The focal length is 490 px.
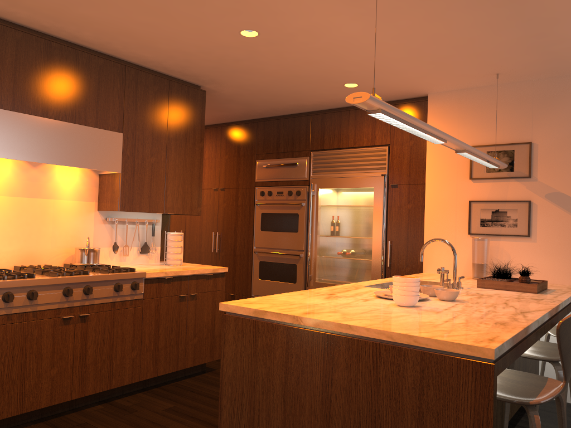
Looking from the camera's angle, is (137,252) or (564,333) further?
(137,252)

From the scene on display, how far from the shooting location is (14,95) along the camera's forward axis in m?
3.27

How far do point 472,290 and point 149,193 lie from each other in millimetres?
2636

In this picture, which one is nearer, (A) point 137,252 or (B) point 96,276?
(B) point 96,276

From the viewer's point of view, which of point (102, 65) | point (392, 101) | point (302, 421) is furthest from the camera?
point (392, 101)

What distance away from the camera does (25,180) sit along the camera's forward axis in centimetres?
364

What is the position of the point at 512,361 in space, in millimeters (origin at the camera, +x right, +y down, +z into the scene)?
(859, 557, 1869)

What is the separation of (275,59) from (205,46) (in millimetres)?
556

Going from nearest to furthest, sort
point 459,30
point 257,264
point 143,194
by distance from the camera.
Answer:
1. point 459,30
2. point 143,194
3. point 257,264

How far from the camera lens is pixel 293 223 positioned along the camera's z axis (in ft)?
18.2

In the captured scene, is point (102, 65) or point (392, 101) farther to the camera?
point (392, 101)

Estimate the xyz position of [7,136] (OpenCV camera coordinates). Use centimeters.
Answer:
(-182, -51, 324)

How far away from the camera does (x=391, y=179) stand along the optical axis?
4.87 metres

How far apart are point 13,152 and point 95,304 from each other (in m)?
1.14

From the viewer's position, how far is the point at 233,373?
2.35 m

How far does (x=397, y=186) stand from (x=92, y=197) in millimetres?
2794

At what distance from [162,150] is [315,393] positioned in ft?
9.23

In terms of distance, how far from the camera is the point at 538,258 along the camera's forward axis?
4.03m

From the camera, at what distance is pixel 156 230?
15.1ft

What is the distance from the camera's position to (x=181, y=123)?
443 cm

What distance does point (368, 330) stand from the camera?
76.3 inches

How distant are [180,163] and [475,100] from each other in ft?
8.80

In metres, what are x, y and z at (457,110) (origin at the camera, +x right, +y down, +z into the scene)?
(1.56, -0.94, 4.48)
